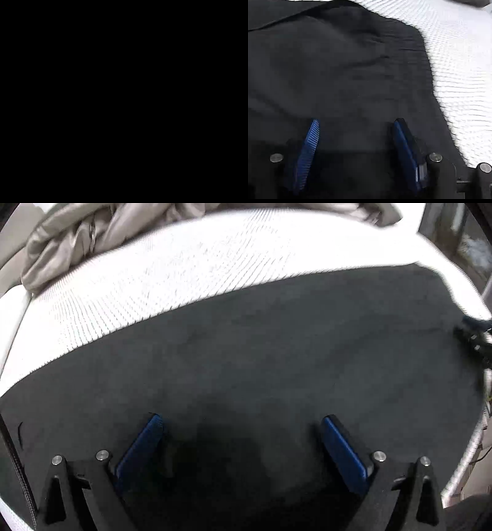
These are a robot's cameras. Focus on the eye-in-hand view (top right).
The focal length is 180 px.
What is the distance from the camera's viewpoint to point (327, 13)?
0.18m

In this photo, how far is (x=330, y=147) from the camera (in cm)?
11.6

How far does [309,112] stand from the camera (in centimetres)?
12.6

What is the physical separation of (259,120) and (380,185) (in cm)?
9.4

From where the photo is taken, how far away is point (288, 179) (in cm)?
6.7

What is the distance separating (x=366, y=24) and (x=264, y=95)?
13.6 cm

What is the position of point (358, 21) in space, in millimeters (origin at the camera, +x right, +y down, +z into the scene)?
(-13, -89, 190)

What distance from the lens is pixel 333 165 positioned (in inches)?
4.33

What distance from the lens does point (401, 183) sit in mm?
113

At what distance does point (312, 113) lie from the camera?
0.411 feet

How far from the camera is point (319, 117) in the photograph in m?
0.13

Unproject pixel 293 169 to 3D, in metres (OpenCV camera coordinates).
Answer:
(-0.034, 0.034, 0.073)

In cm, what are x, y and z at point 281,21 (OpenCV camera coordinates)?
(-9.4, -8.1, 15.8)

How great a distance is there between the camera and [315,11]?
0.18 m
